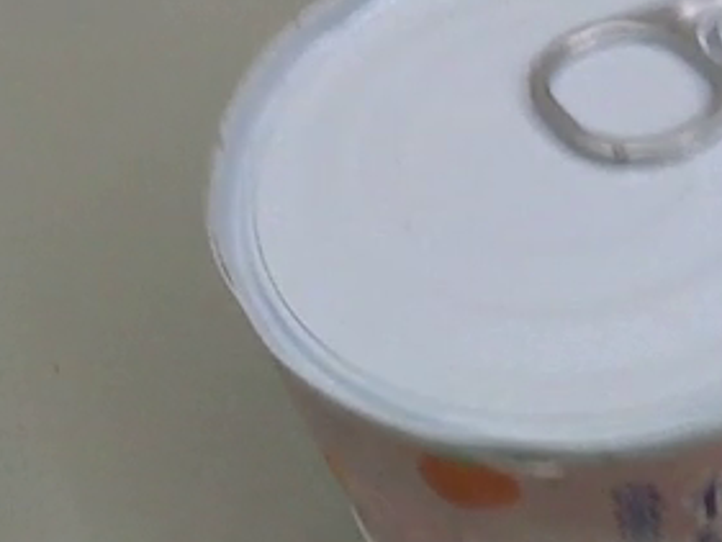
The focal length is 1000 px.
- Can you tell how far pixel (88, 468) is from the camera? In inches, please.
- Roughly 6.5 inches.
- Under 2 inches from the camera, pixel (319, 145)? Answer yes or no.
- no
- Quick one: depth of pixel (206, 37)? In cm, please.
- Roughly 22.7 centimetres from the viewpoint.
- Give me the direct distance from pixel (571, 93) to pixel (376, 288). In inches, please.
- roughly 1.2 inches
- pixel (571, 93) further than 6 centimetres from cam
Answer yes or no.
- yes
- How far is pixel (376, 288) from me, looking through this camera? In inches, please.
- Estimated at 3.8 inches.
